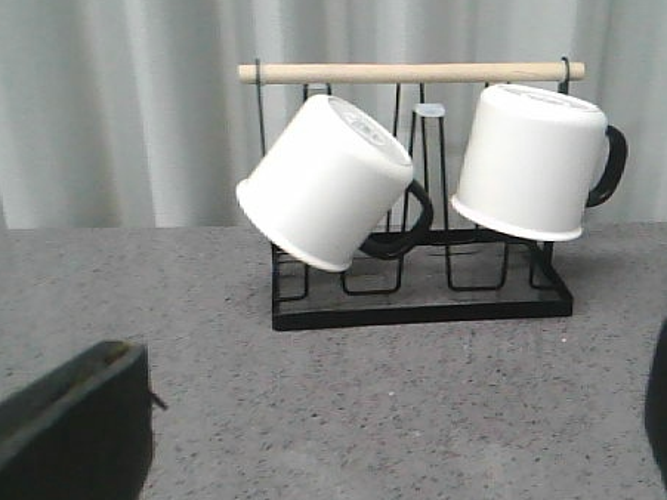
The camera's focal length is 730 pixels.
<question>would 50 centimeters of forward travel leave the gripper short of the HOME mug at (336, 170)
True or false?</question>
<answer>false</answer>
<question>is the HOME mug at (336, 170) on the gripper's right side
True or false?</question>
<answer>false</answer>
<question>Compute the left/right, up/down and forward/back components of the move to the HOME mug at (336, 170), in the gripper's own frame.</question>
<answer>3.5 centimeters left, 5.6 centimeters down, 33.6 centimeters forward</answer>
